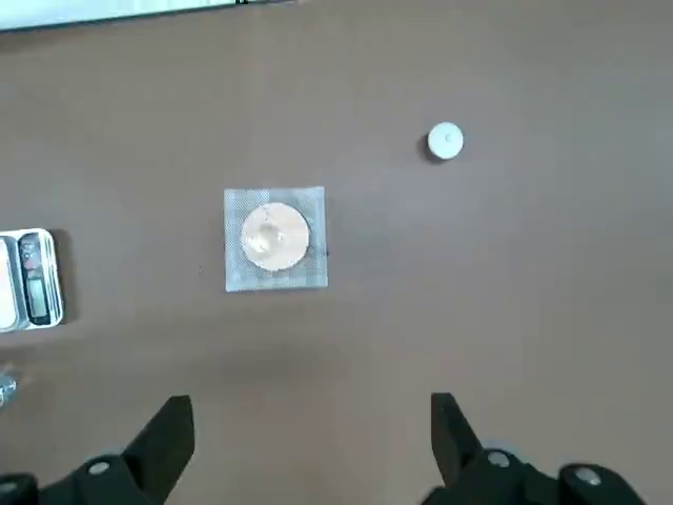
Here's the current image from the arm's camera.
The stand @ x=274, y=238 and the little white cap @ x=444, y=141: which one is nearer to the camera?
the stand
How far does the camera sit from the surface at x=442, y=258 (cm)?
63.8 centimetres
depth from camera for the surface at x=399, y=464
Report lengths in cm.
64.5 centimetres
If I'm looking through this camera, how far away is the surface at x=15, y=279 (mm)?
594 millimetres
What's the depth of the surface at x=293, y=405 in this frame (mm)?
640 millimetres
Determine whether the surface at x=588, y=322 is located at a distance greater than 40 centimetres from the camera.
yes
